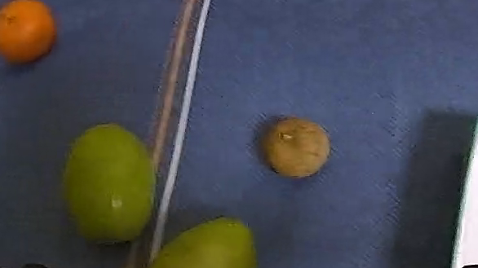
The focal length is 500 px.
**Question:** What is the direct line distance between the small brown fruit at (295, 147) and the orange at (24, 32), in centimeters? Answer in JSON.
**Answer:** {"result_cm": 16.7}

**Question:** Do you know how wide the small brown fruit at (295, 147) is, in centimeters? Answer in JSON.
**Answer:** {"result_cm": 2.8}

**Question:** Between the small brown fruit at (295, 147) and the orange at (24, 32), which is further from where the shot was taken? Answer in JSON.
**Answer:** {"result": "orange"}

